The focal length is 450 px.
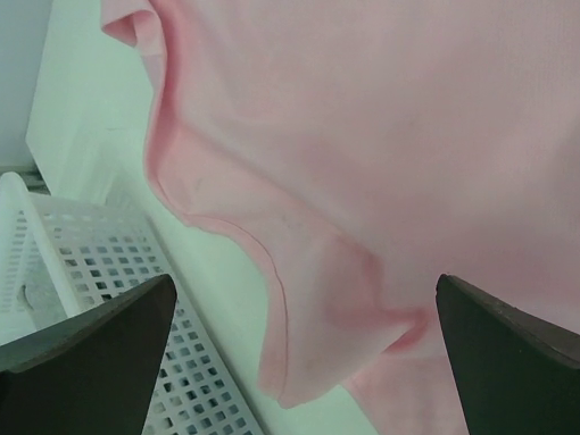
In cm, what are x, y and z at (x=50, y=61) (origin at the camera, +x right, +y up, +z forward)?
(-27.3, 17.7, 52.2)

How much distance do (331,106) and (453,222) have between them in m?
0.094

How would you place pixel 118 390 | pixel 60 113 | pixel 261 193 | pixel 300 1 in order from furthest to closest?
pixel 60 113 → pixel 261 193 → pixel 300 1 → pixel 118 390

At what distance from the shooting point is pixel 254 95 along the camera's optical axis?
29.3 centimetres

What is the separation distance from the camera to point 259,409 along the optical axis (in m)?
0.328

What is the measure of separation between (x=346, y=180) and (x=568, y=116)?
0.111 metres

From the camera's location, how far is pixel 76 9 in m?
0.461

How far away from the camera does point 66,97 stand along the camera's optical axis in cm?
50.4

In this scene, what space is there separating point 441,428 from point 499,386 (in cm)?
15.0

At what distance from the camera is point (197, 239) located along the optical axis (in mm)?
361

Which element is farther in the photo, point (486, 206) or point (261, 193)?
point (261, 193)

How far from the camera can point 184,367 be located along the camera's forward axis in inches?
12.29

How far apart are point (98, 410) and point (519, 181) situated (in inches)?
6.92

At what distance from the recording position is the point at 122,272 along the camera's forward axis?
0.335m

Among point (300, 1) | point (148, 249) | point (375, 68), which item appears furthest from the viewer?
point (148, 249)

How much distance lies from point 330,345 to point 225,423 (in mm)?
123

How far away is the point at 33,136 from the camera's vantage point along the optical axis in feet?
1.926

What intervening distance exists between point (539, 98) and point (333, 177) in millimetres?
110

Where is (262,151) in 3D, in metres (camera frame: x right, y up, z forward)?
(-0.018, 0.042, 0.291)

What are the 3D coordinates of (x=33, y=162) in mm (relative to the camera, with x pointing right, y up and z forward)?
(-364, 77, 647)

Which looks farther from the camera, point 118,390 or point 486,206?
point 486,206

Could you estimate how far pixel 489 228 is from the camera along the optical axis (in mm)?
197

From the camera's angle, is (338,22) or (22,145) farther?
(22,145)
